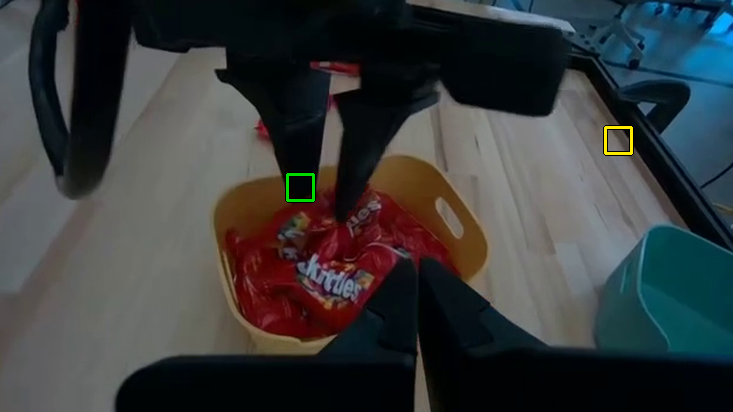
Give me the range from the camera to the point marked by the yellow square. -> Roughly 443mm
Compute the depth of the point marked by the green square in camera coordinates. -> Roughly 205mm
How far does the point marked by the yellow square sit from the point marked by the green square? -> Roughly 414mm
